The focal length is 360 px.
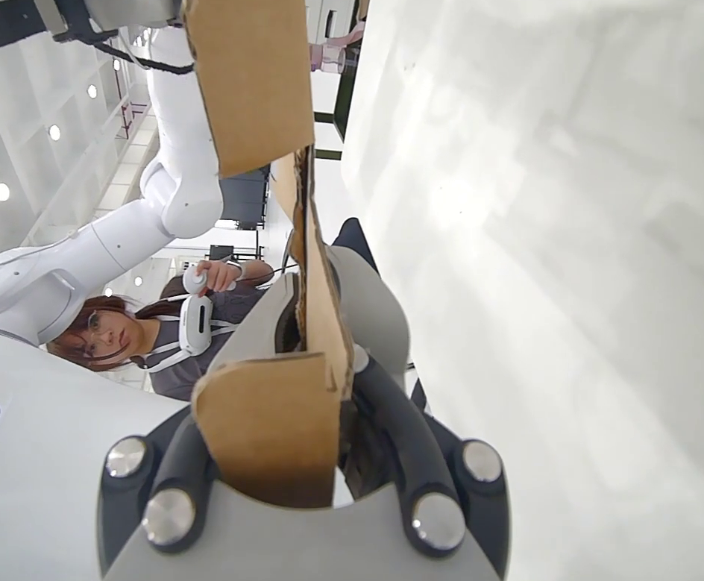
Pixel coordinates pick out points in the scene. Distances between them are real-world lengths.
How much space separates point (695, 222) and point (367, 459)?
17.4 centimetres

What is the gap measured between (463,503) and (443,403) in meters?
0.31

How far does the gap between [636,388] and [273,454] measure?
0.637ft

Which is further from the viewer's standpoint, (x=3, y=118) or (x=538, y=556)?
(x=3, y=118)

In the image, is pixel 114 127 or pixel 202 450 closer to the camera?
pixel 202 450

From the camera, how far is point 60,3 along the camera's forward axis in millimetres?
168

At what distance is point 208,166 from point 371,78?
0.28 meters

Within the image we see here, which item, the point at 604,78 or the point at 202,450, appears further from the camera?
the point at 604,78

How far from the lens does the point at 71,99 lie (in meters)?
4.92

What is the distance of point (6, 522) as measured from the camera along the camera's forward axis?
27.7 cm

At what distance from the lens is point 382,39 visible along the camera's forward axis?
46.8 centimetres

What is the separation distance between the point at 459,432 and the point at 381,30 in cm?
51.7

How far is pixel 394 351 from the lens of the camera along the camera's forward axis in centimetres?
11.2

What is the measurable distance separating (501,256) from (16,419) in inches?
18.56

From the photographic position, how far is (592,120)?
196mm

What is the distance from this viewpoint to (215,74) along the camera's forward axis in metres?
0.06

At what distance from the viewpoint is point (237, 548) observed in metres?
0.06

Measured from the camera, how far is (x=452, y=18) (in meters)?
0.32

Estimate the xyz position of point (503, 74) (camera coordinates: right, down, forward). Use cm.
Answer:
(11.4, -16.4, 26.0)

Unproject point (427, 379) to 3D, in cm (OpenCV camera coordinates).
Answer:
(8.0, 9.4, 39.6)

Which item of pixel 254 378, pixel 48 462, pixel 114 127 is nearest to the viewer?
pixel 254 378

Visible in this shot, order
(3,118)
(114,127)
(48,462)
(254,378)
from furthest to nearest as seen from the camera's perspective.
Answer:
(114,127) → (3,118) → (48,462) → (254,378)

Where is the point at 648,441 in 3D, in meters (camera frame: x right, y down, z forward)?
(0.144, 0.073, 0.177)
